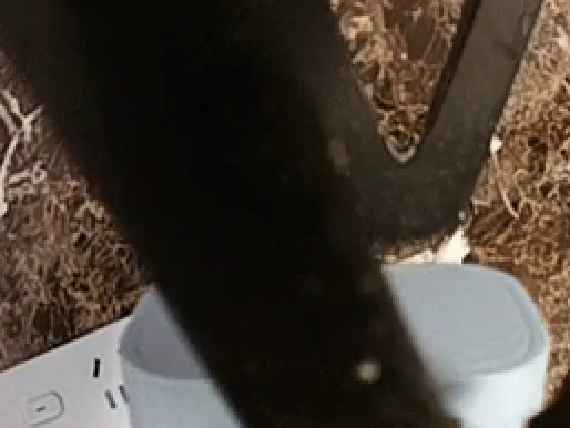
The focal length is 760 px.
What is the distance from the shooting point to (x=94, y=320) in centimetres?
34.0

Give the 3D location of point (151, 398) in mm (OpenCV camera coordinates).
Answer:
(-12, 17, 69)

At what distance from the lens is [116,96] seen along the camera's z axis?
31mm

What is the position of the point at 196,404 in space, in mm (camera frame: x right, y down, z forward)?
(-8, 17, 67)

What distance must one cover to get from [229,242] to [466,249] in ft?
1.01

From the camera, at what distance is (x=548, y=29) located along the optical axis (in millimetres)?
354

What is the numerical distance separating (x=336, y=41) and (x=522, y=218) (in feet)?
0.79

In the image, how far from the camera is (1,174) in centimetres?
36.5

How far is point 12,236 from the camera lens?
356mm

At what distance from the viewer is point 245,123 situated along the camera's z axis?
0.102 feet

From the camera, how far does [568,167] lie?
1.097 feet

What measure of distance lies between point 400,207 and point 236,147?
9.0 centimetres

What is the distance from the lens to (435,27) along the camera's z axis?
361 millimetres

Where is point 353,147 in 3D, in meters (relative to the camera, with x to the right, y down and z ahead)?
(0.011, -0.010, 0.117)

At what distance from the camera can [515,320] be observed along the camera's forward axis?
2.90 inches
